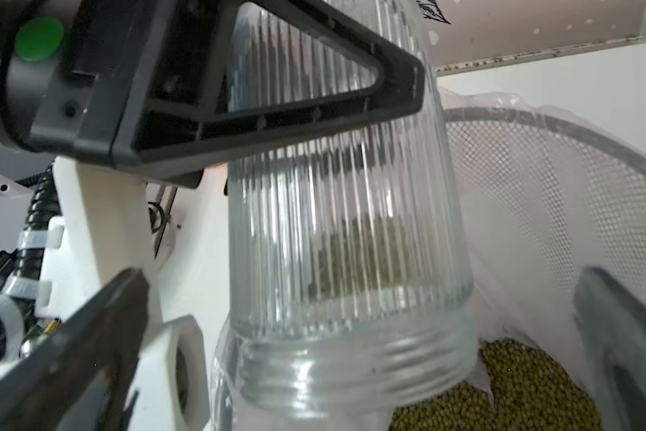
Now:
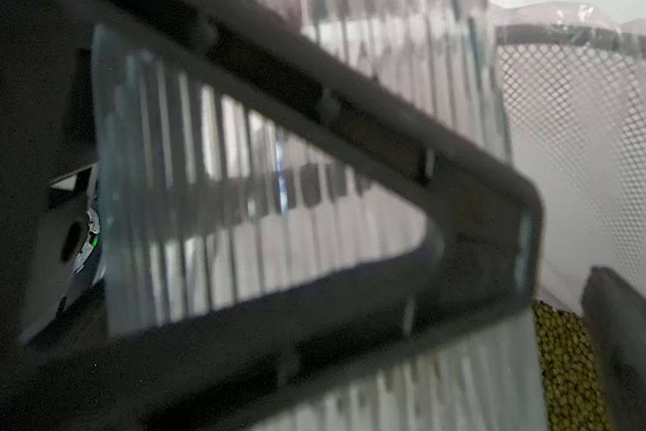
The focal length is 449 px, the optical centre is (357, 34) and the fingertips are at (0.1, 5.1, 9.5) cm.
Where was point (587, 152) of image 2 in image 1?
[527, 199]
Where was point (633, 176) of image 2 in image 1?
[558, 215]
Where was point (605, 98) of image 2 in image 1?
[532, 158]
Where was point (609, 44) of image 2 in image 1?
[528, 121]
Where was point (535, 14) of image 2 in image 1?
[483, 100]
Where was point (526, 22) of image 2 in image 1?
[477, 106]
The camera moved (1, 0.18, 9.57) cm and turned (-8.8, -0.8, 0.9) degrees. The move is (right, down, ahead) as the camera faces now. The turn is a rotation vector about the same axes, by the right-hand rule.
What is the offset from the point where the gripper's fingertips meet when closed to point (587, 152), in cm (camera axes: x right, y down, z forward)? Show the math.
Match in image 1: (527, 199)
Lens distortion: small
Corrected for the turn = (527, 199) rotated by (8.8, 0.8, -0.9) degrees = (529, 122)
Disparity in x = 529 - 587 = -58 px
Pixels from centre = 529 - 357 = 172 px
Depth = (focal length * move right - pixels from centre * move ahead) / disparity = (449 * 1 - 172 * 9.57) / (-58) = (449 - 1646.04) / (-58) = -1197.04 / (-58) = 20.6 cm
Right of the camera ~ 10.5 cm
Down from the camera ~ 5.1 cm
From the fingertips = (right, down, depth) - fingertips = (10.5, 5.1, 20.6) - (0.1, 5.1, 9.5) = (10.4, 0.0, 11.1) cm
Between the fingers? no
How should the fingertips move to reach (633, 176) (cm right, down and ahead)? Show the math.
Match in image 1: (558, 215)
Lens distortion: small
Corrected for the turn = (558, 215) rotated by (8.8, 0.8, -0.9) degrees = (558, 137)
Disparity in x = 558 - 633 = -75 px
Pixels from centre = 558 - 357 = 201 px
Depth = (focal length * move right - pixels from centre * move ahead) / disparity = (449 * 1 - 201 * 9.57) / (-75) = (449 - 1923.57) / (-75) = -1474.57 / (-75) = 19.7 cm
Right of the camera ~ 12.2 cm
Down from the camera ~ 5.8 cm
From the fingertips = (right, down, depth) - fingertips = (12.2, 5.8, 19.7) - (0.1, 5.1, 9.5) = (12.1, 0.7, 10.2) cm
Between the fingers? no
